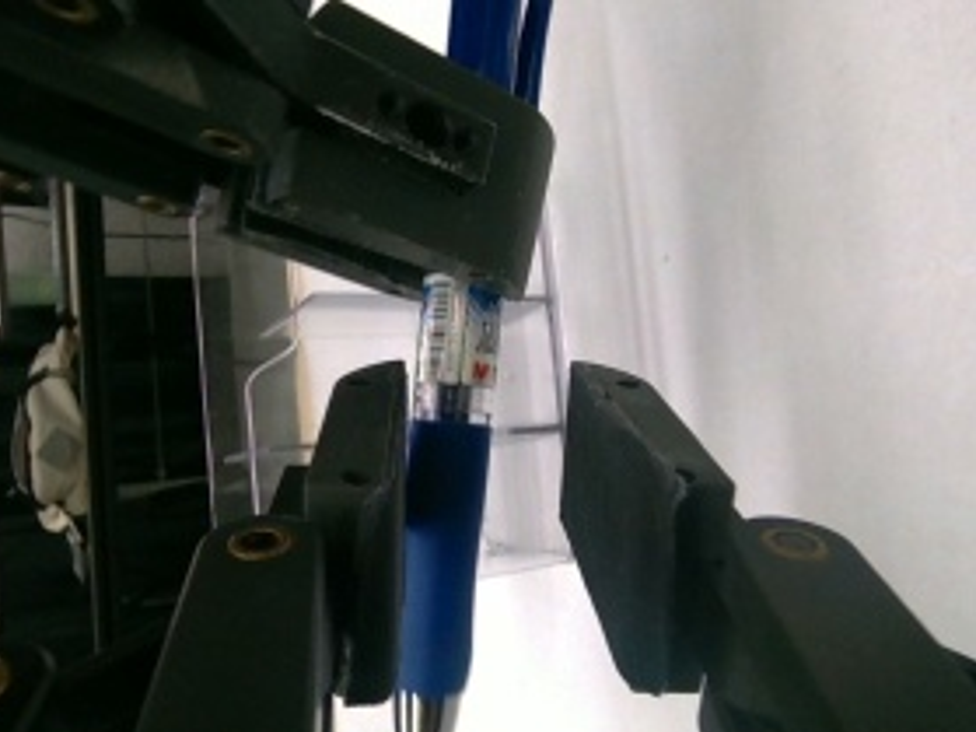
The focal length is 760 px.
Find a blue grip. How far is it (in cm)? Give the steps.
Position in the image: (446, 450)
Opposite edges: (431, 696), (451, 423)
Span in the image = √((451 - 431)² + (696 - 423)²) = 274 px
Physical span ≈ 3.7 cm
Depth = focal length · physical span / span in the image = 760 · 3.7 / 274 = 10.3 cm
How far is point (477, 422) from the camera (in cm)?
10.2
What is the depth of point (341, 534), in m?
0.073
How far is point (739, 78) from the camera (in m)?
0.175
